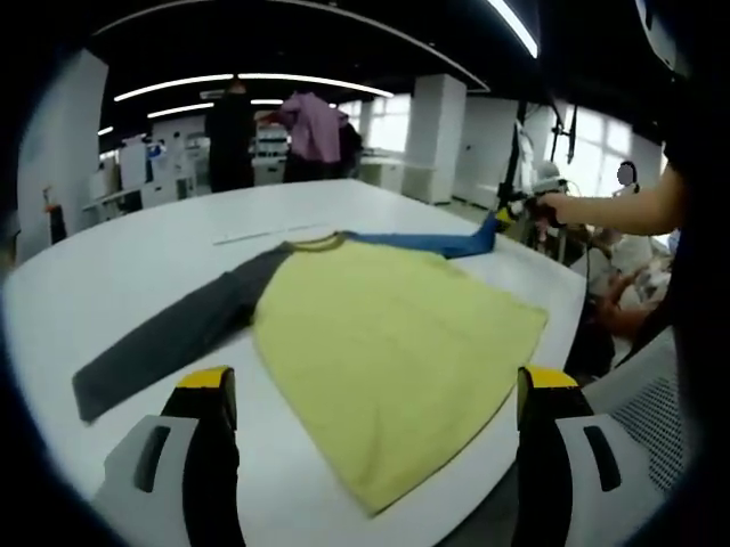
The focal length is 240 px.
**What's the camera depth reading for pixel (403,468)?**
Around 138 mm

**Tell me how far into the scene pixel (261,286) sits, measured from the camera.**
Around 319 mm

**Tell me if pixel (345,91) is nearer to the camera than 4000 mm. True or false?**
False

**Estimate the distance between the camera and pixel (202,117).**
Around 4007 mm

